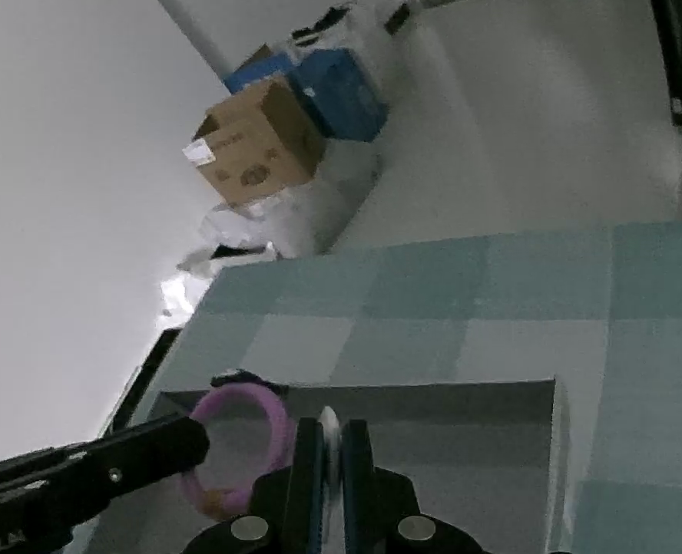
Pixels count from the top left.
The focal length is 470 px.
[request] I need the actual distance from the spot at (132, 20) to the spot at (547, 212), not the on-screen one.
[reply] ~109.0 centimeters
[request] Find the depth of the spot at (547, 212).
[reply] ~83.5 centimeters
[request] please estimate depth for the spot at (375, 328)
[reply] ~25.9 centimeters
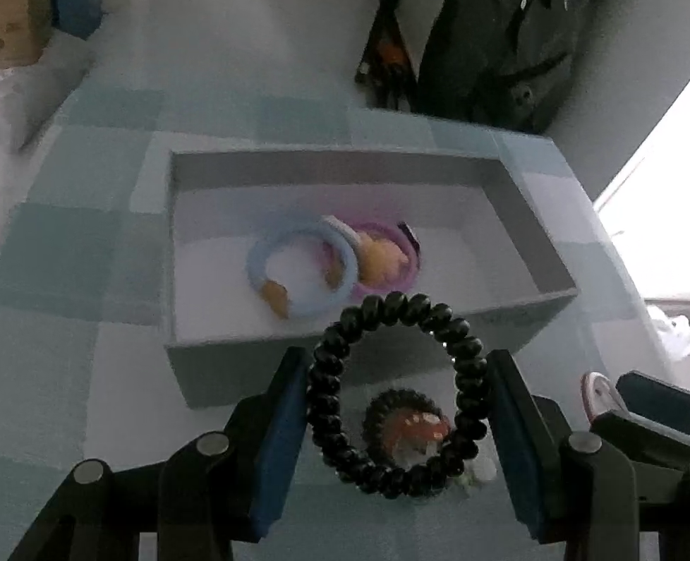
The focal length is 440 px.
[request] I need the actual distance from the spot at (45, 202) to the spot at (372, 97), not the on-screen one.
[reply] ~101.7 centimeters
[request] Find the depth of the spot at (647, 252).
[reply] ~56.8 centimeters
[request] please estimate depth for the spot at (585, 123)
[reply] ~46.7 centimeters
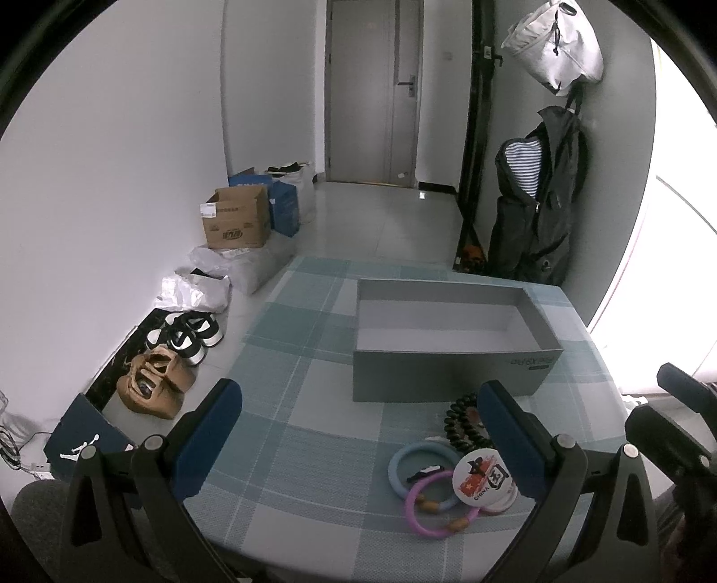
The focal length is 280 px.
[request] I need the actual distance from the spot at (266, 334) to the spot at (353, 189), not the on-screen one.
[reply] ~220.0 centimeters
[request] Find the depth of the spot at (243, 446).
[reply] ~18.1 centimeters
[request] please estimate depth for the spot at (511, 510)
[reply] ~13.7 centimeters
